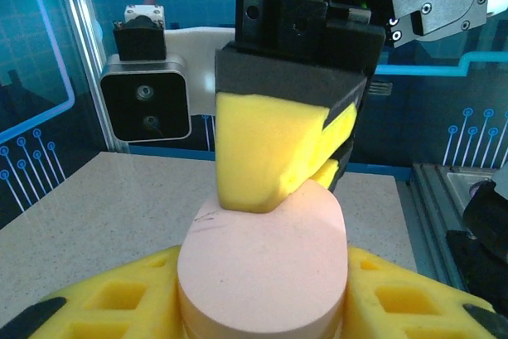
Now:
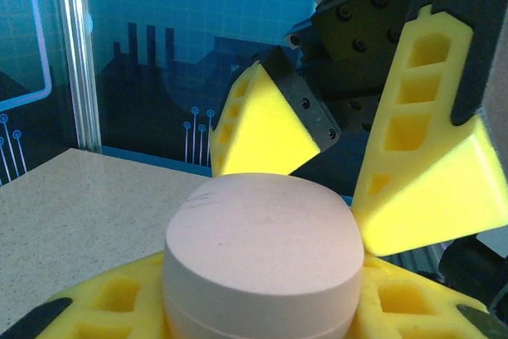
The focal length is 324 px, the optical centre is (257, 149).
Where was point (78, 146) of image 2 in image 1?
[107, 149]
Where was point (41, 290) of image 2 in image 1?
hidden
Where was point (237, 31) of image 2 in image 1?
hidden
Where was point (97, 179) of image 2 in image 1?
[128, 177]
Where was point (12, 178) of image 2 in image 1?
[54, 186]
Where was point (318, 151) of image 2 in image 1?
moved
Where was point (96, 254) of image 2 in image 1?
[137, 247]
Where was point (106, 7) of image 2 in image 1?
[112, 12]
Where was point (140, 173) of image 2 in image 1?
[167, 167]
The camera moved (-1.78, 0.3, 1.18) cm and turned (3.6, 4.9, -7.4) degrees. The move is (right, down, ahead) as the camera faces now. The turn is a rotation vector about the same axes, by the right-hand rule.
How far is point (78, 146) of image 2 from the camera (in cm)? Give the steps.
Match in image 1: (107, 149)
Lens distortion: small
Corrected for the turn = (107, 149) rotated by (-3.6, -4.9, 7.4) degrees = (72, 148)
Parallax in x = 72 - 78 = -6 px, too small to triangulate
Depth by eye ~ 78.7 cm
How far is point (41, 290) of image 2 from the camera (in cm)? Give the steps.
Match in image 1: hidden, so can't triangulate
Depth by eye ~ 41.5 cm
